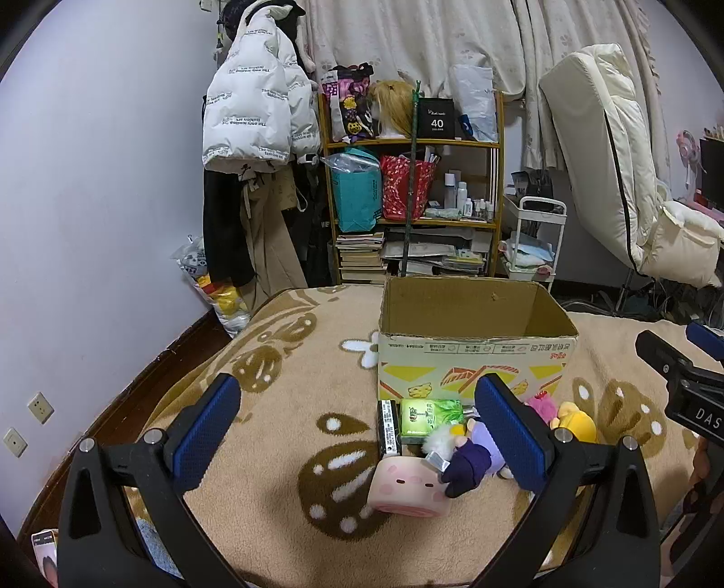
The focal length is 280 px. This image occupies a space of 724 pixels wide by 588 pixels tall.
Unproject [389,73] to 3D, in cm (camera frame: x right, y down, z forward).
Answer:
(13.8, -96.5, 92.9)

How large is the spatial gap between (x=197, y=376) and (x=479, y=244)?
43.98 inches

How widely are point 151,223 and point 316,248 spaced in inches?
29.17

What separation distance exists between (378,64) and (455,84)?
0.369 metres

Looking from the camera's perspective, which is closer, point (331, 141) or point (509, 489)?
point (509, 489)

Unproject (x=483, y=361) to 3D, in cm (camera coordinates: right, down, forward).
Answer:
(13.8, 7.3, 28.0)

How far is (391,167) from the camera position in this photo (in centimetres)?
97.5

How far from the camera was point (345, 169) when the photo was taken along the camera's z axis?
947 mm

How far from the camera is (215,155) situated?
62.5cm

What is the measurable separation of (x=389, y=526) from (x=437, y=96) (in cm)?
126.6

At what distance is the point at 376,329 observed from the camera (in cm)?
47.8

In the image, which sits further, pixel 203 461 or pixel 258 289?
pixel 258 289

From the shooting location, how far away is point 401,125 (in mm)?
923

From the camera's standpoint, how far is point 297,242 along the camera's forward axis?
1.189 metres

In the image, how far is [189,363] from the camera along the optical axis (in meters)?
1.090

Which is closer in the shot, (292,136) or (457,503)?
(457,503)

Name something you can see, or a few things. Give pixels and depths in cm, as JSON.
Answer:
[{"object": "hard green box", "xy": [430, 416], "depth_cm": 28.6}]

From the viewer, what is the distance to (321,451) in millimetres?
281
